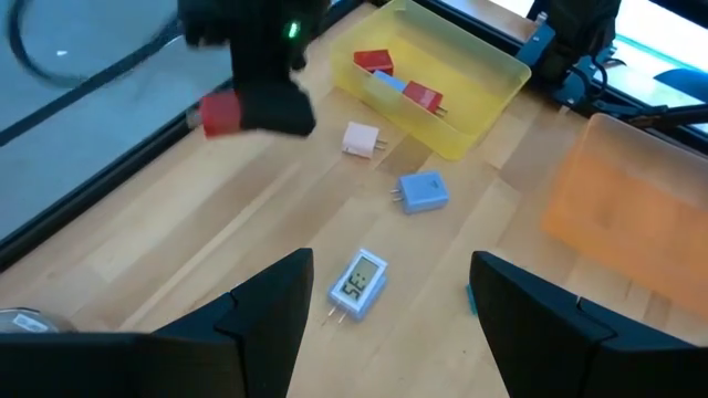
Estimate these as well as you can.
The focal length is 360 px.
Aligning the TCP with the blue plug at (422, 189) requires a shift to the right.
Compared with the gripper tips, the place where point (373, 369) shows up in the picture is lower.
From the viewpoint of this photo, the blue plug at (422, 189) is 45.8 centimeters away.
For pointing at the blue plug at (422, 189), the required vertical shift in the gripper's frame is down.
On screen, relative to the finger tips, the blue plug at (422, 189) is higher.
